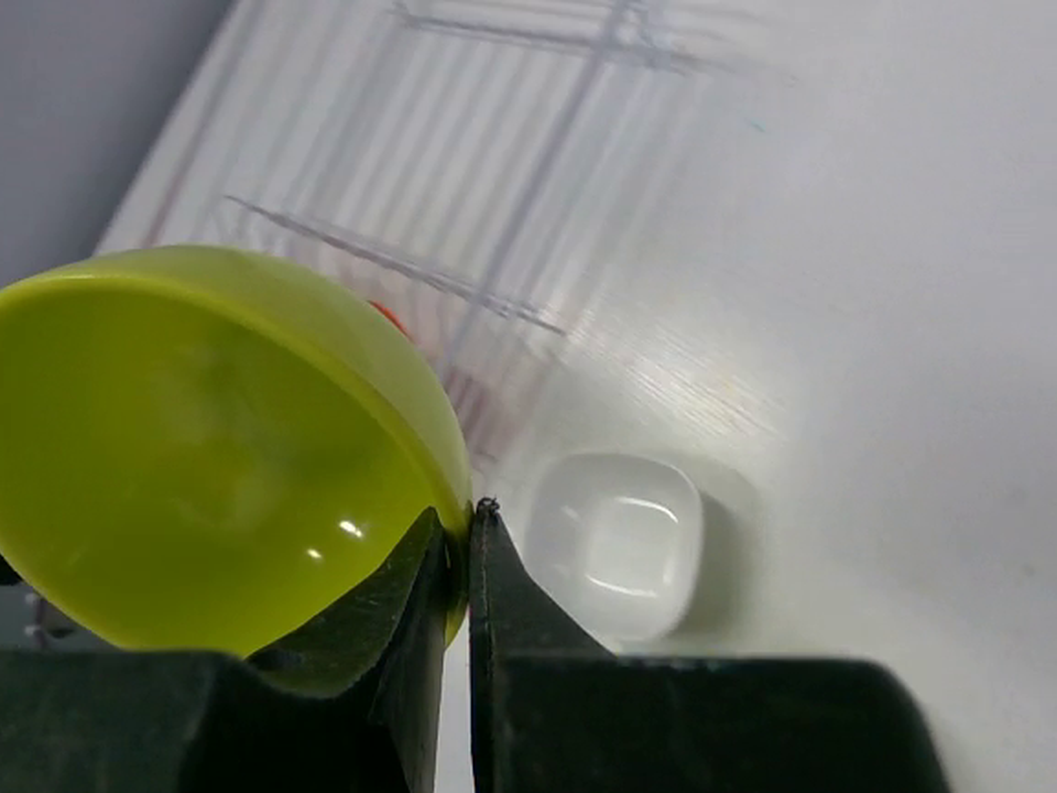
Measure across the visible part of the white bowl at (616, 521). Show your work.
Actual span ≈ 11.0 cm
Opposite edges: (525, 534), (698, 559)
Span in the image = √((698 − 525)² + (559 − 534)²) = 175 px
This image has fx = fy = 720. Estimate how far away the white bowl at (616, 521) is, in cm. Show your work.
Depth = focal length × actual span ÷ span in the image = 720 × 11.0 ÷ 175 = 45.3 cm
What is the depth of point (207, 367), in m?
0.171
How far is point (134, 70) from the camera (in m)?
0.762
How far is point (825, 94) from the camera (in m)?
0.422
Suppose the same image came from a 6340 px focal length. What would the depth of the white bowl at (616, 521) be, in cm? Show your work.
Depth = focal length × actual span ÷ span in the image = 6340 × 11.0 ÷ 175 = 398.5 cm
